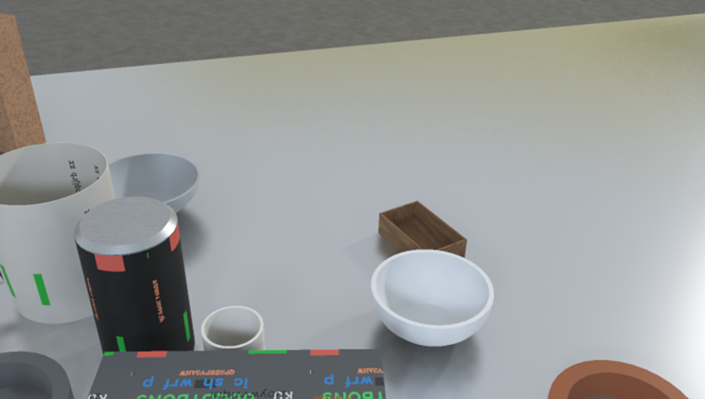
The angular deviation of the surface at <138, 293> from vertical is 0°.
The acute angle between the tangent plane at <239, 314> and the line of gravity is 0°.
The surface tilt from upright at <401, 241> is 0°.
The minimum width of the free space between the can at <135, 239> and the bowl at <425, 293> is 14 cm.
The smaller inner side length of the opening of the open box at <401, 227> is 4 cm.
